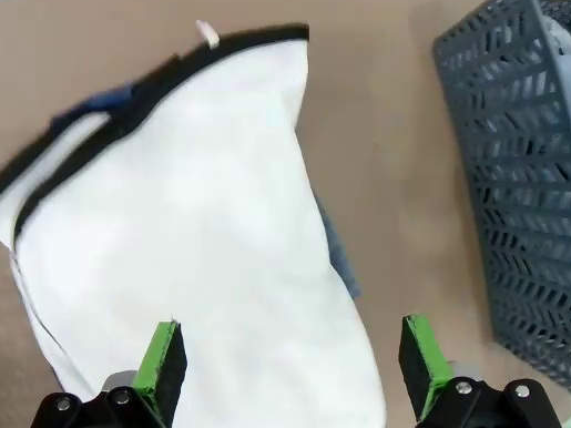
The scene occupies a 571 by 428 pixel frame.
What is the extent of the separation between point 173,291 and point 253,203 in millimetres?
60

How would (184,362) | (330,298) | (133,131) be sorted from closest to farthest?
(184,362) < (133,131) < (330,298)

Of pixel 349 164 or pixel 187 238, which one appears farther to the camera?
pixel 349 164

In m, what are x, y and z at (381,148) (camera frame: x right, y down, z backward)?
(0.070, -0.048, -0.283)

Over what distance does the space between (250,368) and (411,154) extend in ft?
0.624

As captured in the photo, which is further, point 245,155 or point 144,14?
point 144,14

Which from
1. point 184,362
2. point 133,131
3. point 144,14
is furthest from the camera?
point 144,14

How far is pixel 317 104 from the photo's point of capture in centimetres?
27.2

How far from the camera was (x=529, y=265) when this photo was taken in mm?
246

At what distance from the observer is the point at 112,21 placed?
24.1 centimetres

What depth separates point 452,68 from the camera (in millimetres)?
268

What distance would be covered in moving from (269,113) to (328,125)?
8.9 centimetres

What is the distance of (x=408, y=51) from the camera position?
0.282 meters

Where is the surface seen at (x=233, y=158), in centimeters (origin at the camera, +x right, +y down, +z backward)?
(-2.6, -2.7, -19.5)

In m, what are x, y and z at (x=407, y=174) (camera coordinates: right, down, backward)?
(0.091, -0.029, -0.288)

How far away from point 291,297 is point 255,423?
7.7 cm

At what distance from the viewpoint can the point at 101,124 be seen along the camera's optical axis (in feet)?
0.620

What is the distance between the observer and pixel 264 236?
20.2cm

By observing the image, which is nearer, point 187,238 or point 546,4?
point 187,238

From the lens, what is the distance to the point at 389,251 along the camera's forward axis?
0.951ft

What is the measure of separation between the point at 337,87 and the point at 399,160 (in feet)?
0.231

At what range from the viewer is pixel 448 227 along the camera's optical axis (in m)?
0.298

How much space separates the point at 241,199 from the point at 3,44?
0.221 m
